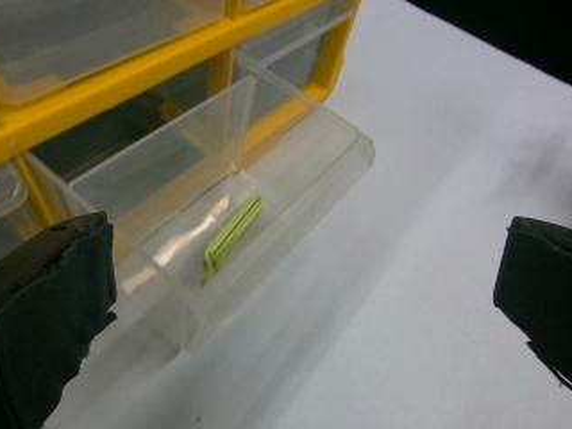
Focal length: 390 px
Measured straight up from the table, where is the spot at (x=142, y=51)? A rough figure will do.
12 cm
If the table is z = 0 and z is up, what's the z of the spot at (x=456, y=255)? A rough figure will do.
0 cm
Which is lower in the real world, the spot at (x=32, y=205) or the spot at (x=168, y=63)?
the spot at (x=32, y=205)
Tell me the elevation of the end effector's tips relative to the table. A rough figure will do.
13 cm
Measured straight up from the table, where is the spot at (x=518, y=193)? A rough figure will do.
0 cm
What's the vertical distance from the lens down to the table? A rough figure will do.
22 cm
